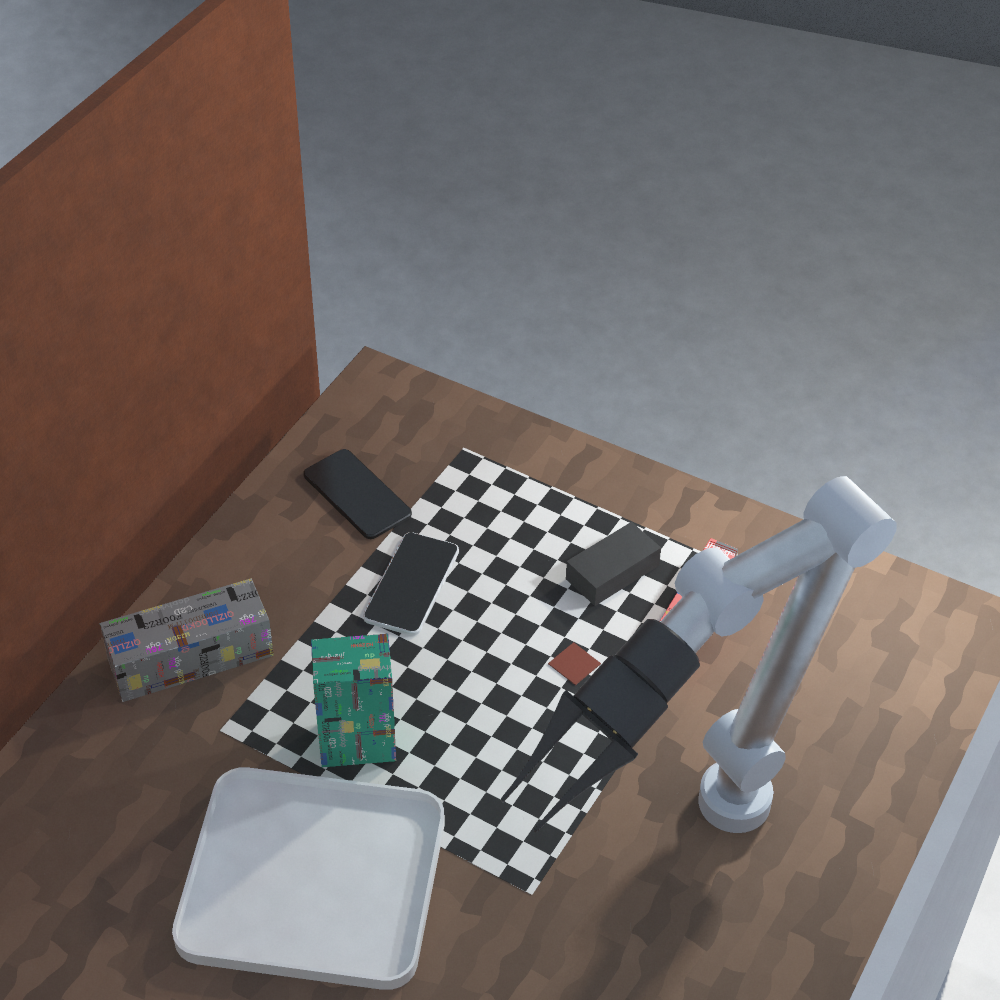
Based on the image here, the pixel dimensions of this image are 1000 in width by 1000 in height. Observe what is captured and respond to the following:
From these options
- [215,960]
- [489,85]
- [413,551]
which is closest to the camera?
[215,960]

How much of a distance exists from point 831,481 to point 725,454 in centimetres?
186.0

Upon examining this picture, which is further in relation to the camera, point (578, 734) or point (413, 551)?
point (413, 551)

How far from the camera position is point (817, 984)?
78.82 inches

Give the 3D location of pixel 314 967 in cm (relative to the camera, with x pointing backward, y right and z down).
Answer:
(-200.4, -19.9, 50.0)

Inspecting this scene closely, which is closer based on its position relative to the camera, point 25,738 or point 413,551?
point 25,738

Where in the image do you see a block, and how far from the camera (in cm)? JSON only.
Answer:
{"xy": [613, 563], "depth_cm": 235.7}

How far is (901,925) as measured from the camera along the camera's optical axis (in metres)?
1.43

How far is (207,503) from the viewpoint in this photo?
263.4 cm

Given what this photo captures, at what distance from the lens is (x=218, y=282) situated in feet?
7.99

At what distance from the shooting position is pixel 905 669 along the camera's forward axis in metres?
2.29

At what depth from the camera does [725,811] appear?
2.11 m

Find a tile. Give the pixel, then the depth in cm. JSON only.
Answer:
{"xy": [574, 663], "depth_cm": 228.9}

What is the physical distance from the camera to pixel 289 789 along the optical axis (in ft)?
7.08

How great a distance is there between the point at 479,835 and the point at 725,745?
0.30 meters

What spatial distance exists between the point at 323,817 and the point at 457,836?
6.09 inches

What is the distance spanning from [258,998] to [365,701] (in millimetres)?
340

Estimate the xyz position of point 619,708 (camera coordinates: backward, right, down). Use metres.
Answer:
(-1.882, 0.120, 0.210)

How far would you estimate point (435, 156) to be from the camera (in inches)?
172.39
